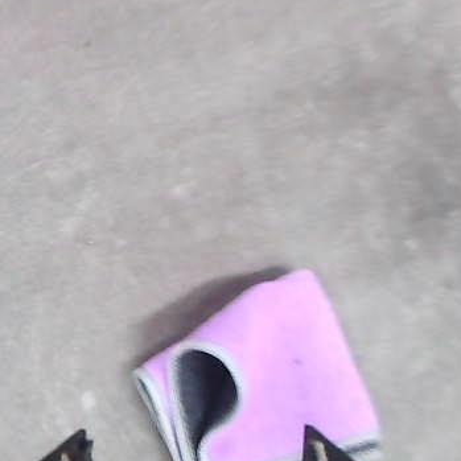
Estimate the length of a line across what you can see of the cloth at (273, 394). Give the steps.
Actual size ≈ 12.6 cm
Edges: (169, 451), (350, 353)
Size in the image = √((350 - 169)² + (451 - 353)²) = 206 px
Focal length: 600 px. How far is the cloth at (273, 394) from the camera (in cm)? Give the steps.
Depth = focal length × actual size / size in the image = 600 × 12.6 / 206 = 36.7 cm
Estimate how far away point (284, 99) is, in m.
0.43
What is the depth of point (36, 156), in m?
0.37
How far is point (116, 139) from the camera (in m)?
0.39
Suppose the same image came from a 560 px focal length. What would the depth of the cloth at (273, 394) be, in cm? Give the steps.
Depth = focal length × actual size / size in the image = 560 × 12.6 / 206 = 34.3 cm
